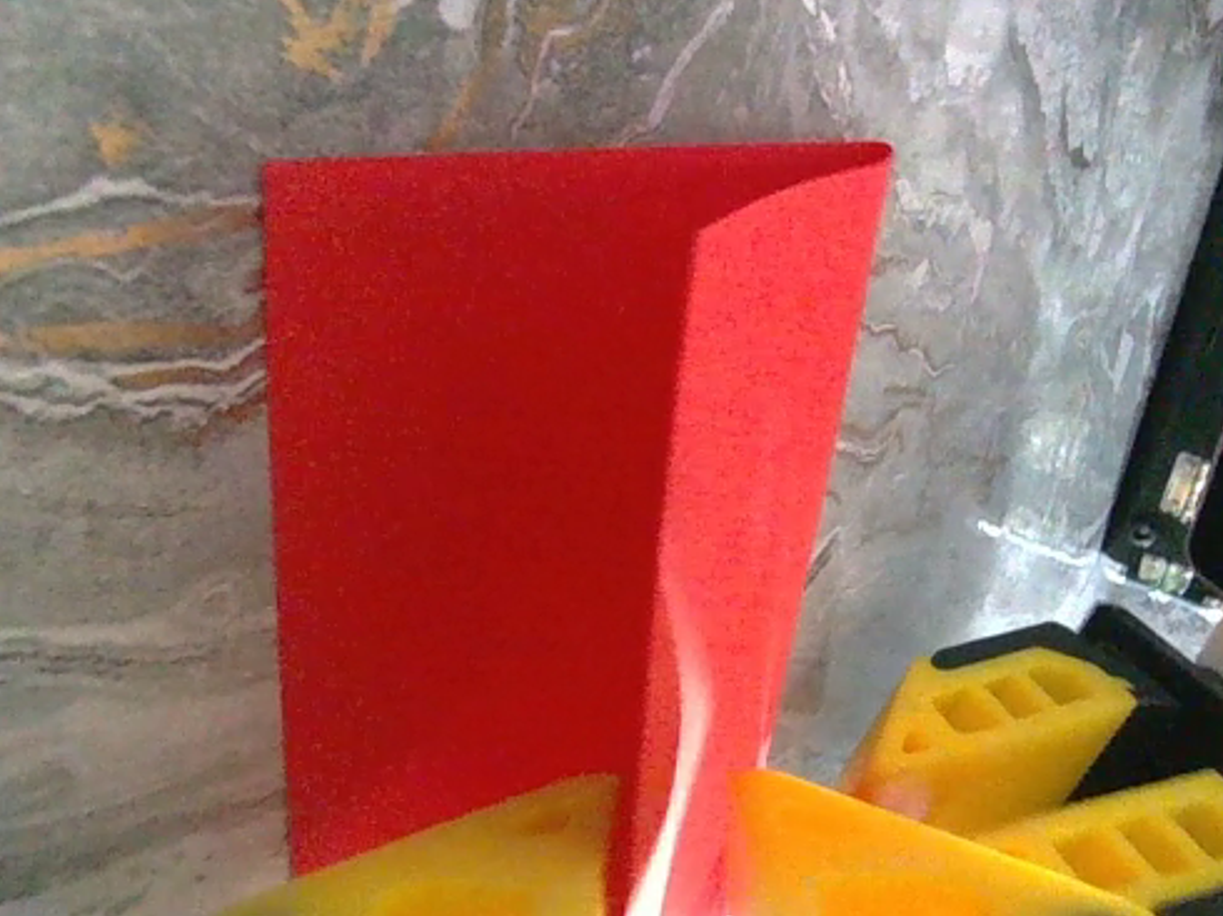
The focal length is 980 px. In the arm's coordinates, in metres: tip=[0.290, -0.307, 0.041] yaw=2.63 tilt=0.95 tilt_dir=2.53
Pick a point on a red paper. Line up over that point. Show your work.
Red paper: pixel (560, 368)
Going straight down, the gripper lands at: (476, 709)
Gap right in the image: about -0.006 m (measured in the arm's xy plane; from this camera angle, the point appears right of the landing spot)
Gap up in the image: about 0.048 m
Image right, in the arm's axes = (cos(yaw), sin(yaw)) = (cos(2.63), sin(2.63)) = (-0.872, 0.490)
Image up, in the arm's axes = (-sin(yaw), cos(yaw)) = (-0.490, -0.872)
Move = gap right * image right + gap up * image up = -0.006 * (-0.872, 0.490) + 0.048 * (-0.490, -0.872) = (-0.018, -0.045) m
Goal = tip + move = (0.290, -0.307) + (-0.018, -0.045) = (0.272, -0.352) m
Length of the move = sqrt((-0.018)^2 + (-0.045)^2) = 0.048 m
Lined up to begin with (within 0.02 m)? 0.048 >= 0.02, so no
